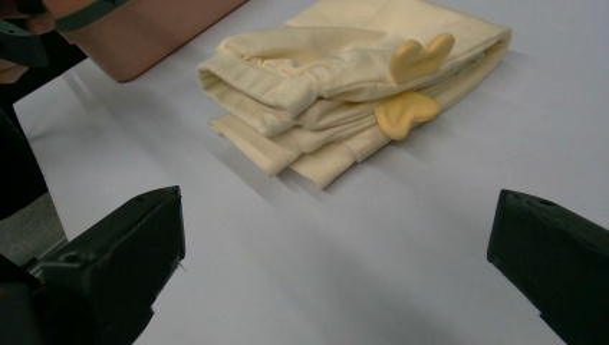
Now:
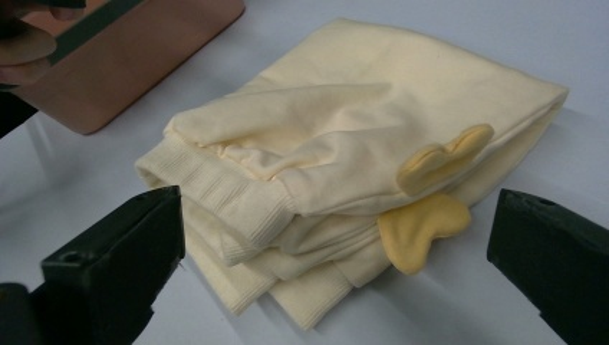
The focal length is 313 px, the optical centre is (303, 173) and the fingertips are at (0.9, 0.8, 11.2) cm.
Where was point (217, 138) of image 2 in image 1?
[258, 53]
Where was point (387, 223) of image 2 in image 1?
[381, 109]
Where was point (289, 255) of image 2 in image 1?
[310, 130]
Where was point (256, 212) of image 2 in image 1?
[291, 91]
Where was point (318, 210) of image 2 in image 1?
[335, 87]
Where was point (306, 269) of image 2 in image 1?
[322, 143]
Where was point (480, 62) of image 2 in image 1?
[451, 13]
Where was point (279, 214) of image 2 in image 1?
[308, 92]
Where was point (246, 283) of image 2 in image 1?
[277, 155]
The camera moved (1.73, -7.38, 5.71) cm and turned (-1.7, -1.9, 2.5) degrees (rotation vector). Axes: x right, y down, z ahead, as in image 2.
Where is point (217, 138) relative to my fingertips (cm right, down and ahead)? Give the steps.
Match in image 1: (258, 53)
Lens distortion: small
Without the rotation = (258, 53) rotated by (1.7, 1.9, -2.5) degrees = (263, 45)
Disparity in y = 45 - 138 = -93 px
Pixels from centre = 45 - 173 = -128 px
Depth = (focal length * move down - pixels from centre * move ahead) / disparity = (313 * (-7.38) - (-128) * 5.71) / (-93) = (-2309.94 - (-730.88)) / (-93) = -1579.06 / (-93) = 17.0 cm
Right of the camera = (x - centre x) * depth / focal length = (217 - 303) * 17.0 / 313 = -4.7 cm
Down from the camera = (y - centre y) * depth / focal length = (138 - 173) * 17.0 / 313 = -1.9 cm
From the fingertips = (right, down, depth) - fingertips = (-4.7, -1.9, 17.0) - (0.9, 0.8, 11.2) = (-5.6, -2.7, 5.8) cm
Is that point where the fingertips would close? no
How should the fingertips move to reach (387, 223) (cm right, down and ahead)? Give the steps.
Match in image 1: (381, 109)
Lens distortion: small
Without the rotation = (381, 109) rotated by (1.7, 1.9, -2.5) degrees = (390, 95)
Disparity in y = 95 - 223 = -128 px
Pixels from centre = 95 - 173 = -78 px
Depth = (focal length * move down - pixels from centre * move ahead) / disparity = (313 * (-7.38) - (-78) * 5.71) / (-128) = (-2309.94 - (-445.38)) / (-128) = -1864.56 / (-128) = 14.6 cm
Right of the camera = (x - centre x) * depth / focal length = (387 - 303) * 14.6 / 313 = 3.9 cm
Down from the camera = (y - centre y) * depth / focal length = (223 - 173) * 14.6 / 313 = 2.3 cm
From the fingertips = (right, down, depth) - fingertips = (3.9, 2.3, 14.6) - (0.9, 0.8, 11.2) = (3.0, 1.5, 3.4) cm
Is that point where the fingertips would close? no
